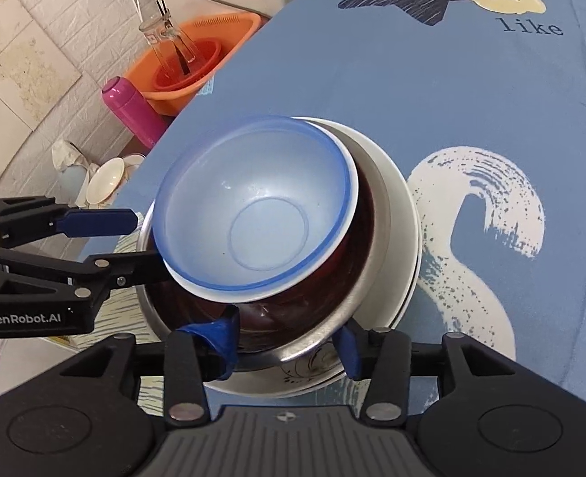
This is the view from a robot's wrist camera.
Question: Can you tell me which is farther away, the surface at (511,344) or the surface at (239,90)?
Answer: The surface at (239,90) is further away.

Question: Is the camera closer to the surface at (452,98) than to the surface at (143,5)? Yes or no?
Answer: yes

Question: how far between the surface at (143,5) and the surface at (511,344)
(Unit: centimeters)
Answer: Looks like 104.9 centimetres.

Question: Estimate the true distance between the surface at (61,85) and the surface at (452,98). (Unit: centimeters)
Answer: roughly 87.4 centimetres

Question: Which is farther from the spot the photo was taken from, the surface at (61,85) or the surface at (371,192)?
Answer: The more distant is the surface at (61,85).

